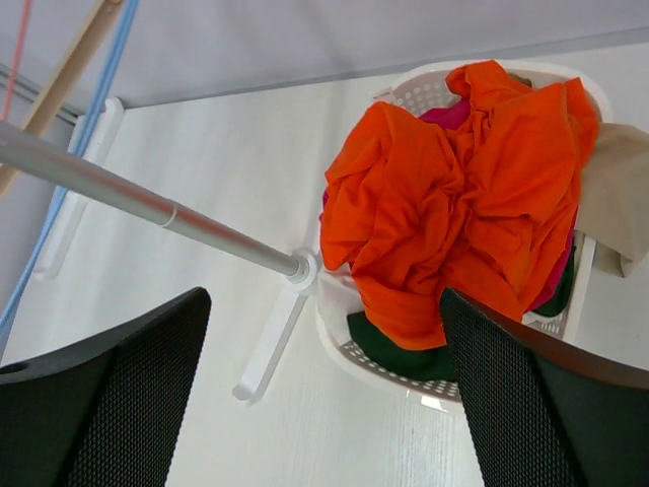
How much farther from the viewer is the spot at pixel (279, 195) than the spot at pixel (528, 129) (centimeters)? Reply in plain English.
About 29.8 cm.
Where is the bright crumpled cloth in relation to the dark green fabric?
The bright crumpled cloth is on top of the dark green fabric.
Between the orange t-shirt seen at (456, 203) and the spot at pixel (334, 116), which is nearer the lens? Reply in plain English.
Pretty sure it's the orange t-shirt seen at (456, 203).
How far away does the spot at pixel (471, 346) sit from the point where this was shot (centimeters)? Reply in plain English.
Close to 12.1 cm.
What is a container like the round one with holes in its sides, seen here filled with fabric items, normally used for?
Holding laundry
How far does the camera sit from the spot at pixel (553, 159) (centimeters)? Reply in plain English.
The camera is 29.8 cm from the spot at pixel (553, 159).
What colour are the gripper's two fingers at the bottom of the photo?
The gripper's fingers are black.
